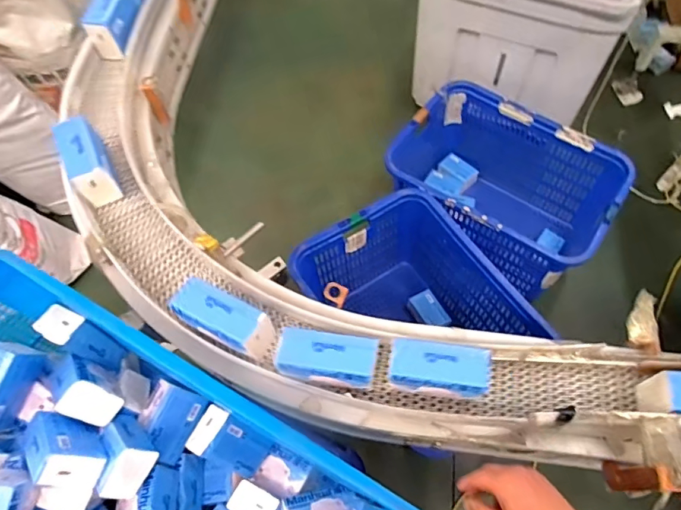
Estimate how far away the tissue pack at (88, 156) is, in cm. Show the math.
Edges: (68, 119), (103, 206)
Real size ~ 17.5 cm
Apparent size = sqrt((103 - 68)**2 + (206 - 119)**2) = 94 px
Focal length ~ 460 px
Distance from the camera = focal length * real size / apparent size = 460 * 17.5 / 94 = 85.6 cm
